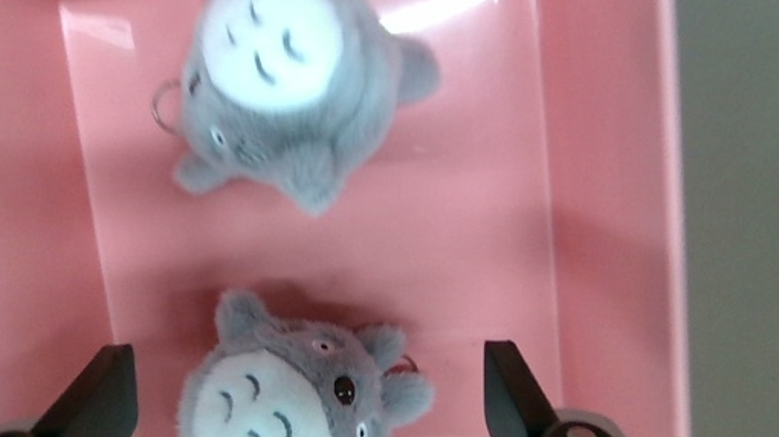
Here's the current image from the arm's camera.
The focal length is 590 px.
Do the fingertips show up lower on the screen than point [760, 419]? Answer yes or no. No.
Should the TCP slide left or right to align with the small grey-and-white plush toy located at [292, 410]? It's left for the small grey-and-white plush toy located at [292, 410].
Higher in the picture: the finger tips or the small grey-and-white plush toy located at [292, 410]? In the picture, the finger tips appear higher than the small grey-and-white plush toy located at [292, 410].
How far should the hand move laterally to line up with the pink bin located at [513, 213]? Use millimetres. Looks like 89 mm right.
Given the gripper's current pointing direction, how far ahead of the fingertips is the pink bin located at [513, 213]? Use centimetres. 11.5 cm from the fingertips.
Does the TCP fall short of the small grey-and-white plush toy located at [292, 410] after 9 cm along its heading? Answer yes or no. No
